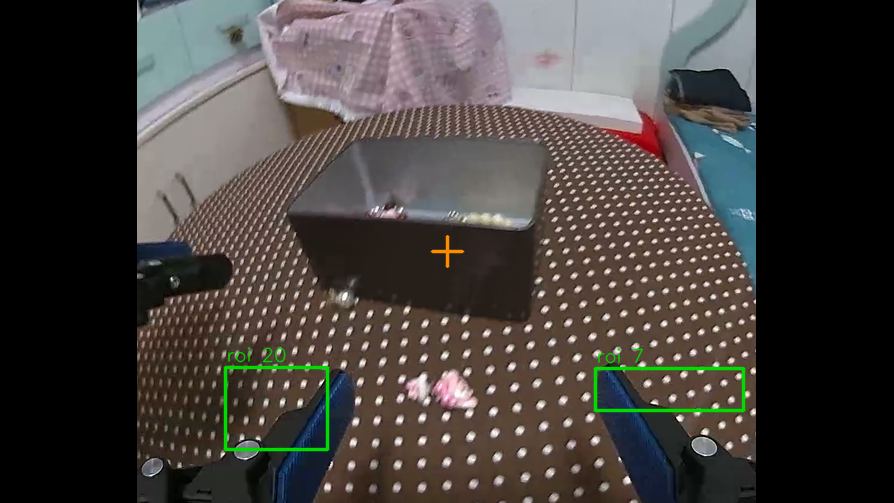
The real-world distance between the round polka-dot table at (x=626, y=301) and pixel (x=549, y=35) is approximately 1.491 m.
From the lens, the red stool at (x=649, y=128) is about 1.245 m away.
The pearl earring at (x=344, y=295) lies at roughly 0.235 m from the camera.
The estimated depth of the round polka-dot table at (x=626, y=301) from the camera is 0.206 m.
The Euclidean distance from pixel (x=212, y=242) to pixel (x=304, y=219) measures 0.191 m.
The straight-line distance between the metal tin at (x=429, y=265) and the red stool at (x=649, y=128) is 1.412 m.
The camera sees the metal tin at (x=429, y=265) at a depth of 0.202 m.
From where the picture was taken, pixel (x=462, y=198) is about 0.278 m away.
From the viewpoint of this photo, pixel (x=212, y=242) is 0.319 m away.
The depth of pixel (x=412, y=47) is 0.853 m.
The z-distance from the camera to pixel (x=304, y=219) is 0.206 m.
